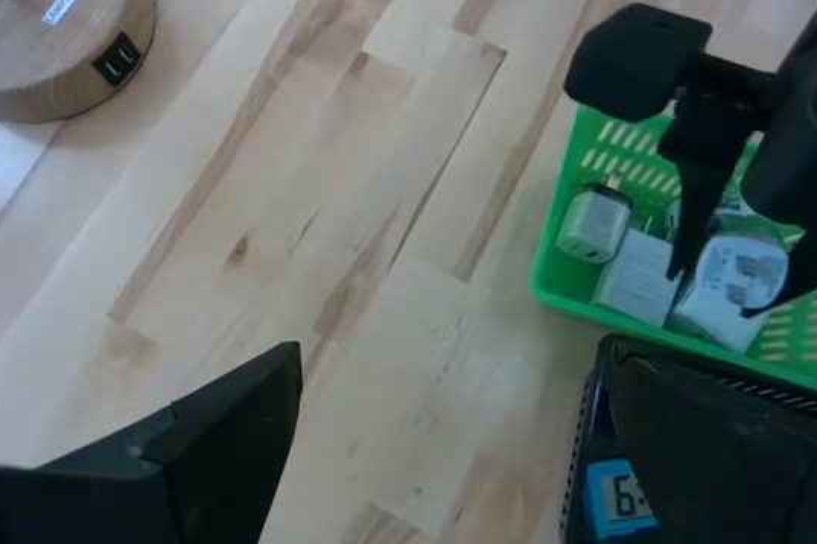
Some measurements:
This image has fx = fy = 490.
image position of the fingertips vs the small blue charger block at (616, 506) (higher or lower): higher
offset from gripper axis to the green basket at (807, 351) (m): right 0.184 / down 0.062
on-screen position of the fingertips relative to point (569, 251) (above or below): below
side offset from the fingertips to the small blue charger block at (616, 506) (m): right 0.091
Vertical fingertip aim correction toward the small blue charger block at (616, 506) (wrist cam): down
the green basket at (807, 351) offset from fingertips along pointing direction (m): 0.117
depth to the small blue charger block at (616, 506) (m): 0.241
